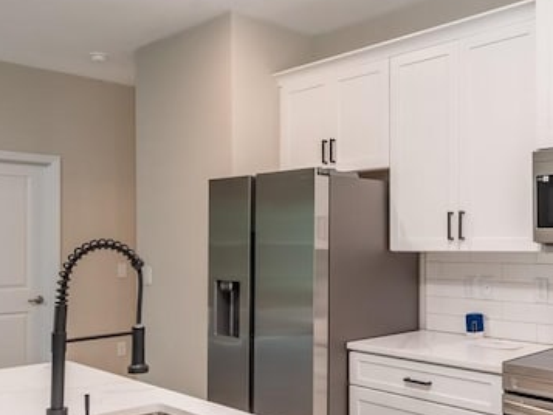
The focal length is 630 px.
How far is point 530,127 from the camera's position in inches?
99.0

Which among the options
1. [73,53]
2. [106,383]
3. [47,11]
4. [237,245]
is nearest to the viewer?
[106,383]

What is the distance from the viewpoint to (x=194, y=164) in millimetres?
3879

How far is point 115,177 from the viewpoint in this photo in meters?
5.44

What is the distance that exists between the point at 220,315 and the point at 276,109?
1.26m

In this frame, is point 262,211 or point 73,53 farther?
point 73,53

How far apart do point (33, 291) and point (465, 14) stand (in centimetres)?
378

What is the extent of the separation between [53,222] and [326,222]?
294 centimetres

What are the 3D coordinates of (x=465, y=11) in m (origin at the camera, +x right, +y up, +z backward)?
(0.96, 1.00, -3.17)

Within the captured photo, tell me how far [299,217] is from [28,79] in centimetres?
303

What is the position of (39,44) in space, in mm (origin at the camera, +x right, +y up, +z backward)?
(-1525, 1062, -4447)

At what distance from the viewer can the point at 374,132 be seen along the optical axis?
3.18m

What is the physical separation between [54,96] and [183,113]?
1.62 m

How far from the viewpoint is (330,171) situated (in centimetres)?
289

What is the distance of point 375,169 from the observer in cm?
319

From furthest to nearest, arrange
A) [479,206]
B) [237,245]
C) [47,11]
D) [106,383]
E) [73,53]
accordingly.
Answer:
[73,53] → [47,11] → [237,245] → [479,206] → [106,383]

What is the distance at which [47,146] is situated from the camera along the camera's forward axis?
5.08 meters

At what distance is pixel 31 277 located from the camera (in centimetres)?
512

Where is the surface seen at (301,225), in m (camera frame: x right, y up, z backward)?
(0.11, -0.08, -2.85)

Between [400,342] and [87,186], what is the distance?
327cm

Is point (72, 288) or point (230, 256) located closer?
point (230, 256)

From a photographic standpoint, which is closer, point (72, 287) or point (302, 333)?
point (302, 333)

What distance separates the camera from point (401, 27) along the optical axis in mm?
3485
